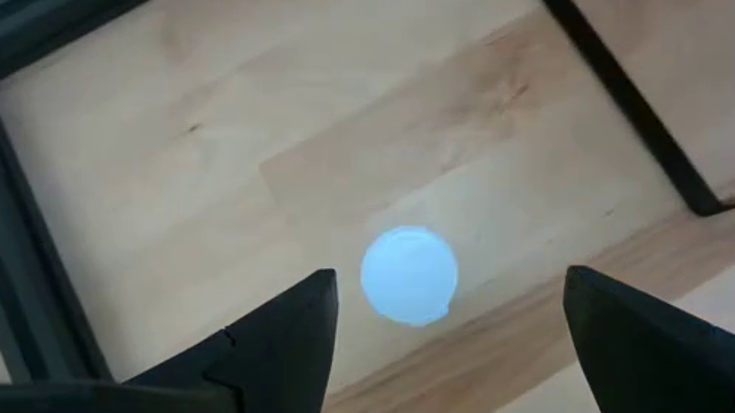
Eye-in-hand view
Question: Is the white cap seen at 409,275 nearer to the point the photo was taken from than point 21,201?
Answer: Yes

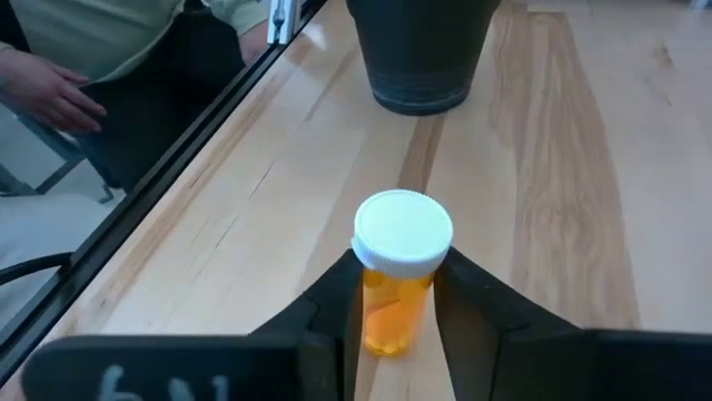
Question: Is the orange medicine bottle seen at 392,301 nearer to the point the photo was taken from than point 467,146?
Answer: Yes

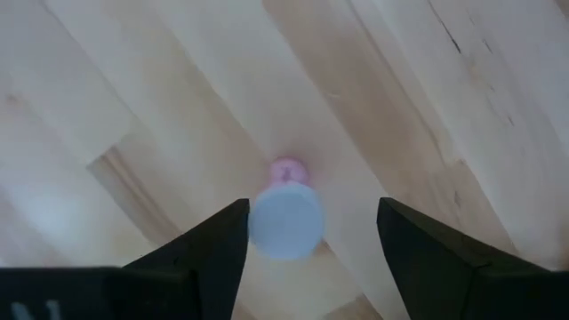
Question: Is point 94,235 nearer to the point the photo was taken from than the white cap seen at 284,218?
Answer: No

